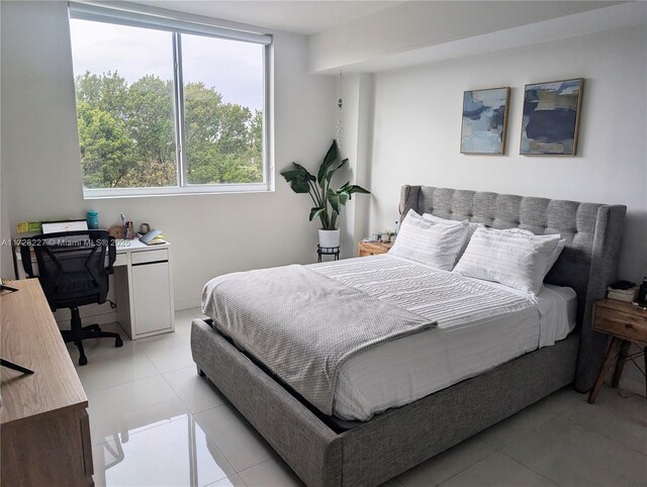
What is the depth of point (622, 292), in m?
2.74
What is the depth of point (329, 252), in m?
4.88
